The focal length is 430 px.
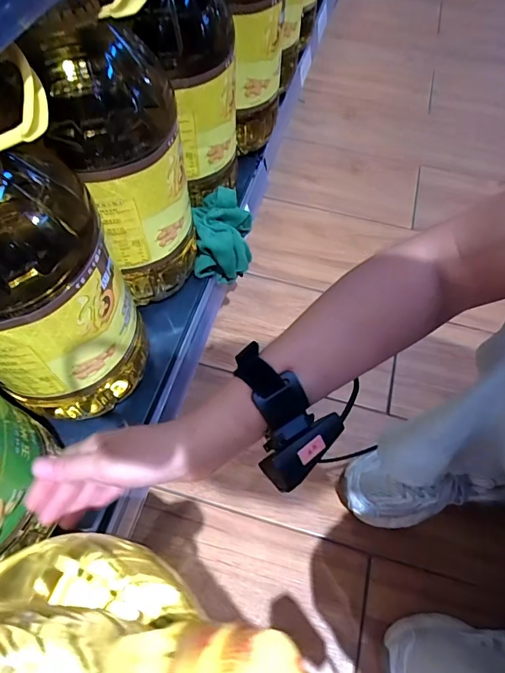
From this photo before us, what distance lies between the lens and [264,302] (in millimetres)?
763

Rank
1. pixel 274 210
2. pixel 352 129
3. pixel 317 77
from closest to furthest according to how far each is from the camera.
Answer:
pixel 274 210, pixel 352 129, pixel 317 77

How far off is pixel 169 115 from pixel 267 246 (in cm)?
44.5

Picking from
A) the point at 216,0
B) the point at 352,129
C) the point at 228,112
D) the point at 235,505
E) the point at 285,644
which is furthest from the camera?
the point at 352,129

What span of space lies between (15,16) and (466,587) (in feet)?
2.571

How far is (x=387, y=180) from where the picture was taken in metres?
0.938

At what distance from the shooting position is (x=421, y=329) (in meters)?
0.327

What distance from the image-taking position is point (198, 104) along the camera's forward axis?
18.83 inches

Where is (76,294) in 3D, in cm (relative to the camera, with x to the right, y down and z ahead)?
(-13.3, -3.1, 32.1)

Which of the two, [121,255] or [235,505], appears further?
[235,505]

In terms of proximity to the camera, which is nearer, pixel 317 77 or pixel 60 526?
pixel 60 526

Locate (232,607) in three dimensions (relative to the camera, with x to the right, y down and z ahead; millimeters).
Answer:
(-25, 341, 535)

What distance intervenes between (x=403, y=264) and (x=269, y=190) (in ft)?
2.170

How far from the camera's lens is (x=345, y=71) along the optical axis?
1.111 m

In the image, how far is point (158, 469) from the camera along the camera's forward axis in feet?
0.931

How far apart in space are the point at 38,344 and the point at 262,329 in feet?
1.446

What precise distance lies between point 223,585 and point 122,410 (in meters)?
0.266

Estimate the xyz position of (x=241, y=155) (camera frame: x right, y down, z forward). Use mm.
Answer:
(-19, -309, 726)

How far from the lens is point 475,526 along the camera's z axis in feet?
1.943

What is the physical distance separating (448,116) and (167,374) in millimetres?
1006

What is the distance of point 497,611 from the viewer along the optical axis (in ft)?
1.779

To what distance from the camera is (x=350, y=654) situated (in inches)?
20.18

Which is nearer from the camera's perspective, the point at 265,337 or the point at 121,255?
the point at 121,255
